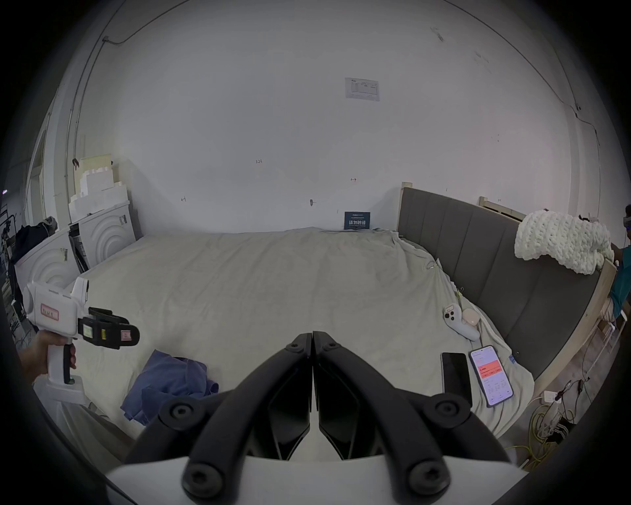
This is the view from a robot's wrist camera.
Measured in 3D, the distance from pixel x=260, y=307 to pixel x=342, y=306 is 24 cm.
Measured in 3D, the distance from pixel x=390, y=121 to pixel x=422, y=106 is 31 cm.
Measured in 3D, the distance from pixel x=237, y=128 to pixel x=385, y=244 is 117 cm.
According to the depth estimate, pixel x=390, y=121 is 97 cm from the camera.
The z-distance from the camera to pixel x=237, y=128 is 98 cm.
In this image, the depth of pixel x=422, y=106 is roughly 90 cm.
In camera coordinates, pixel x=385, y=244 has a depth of 93 cm.
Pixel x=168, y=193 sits 113 cm from the camera.
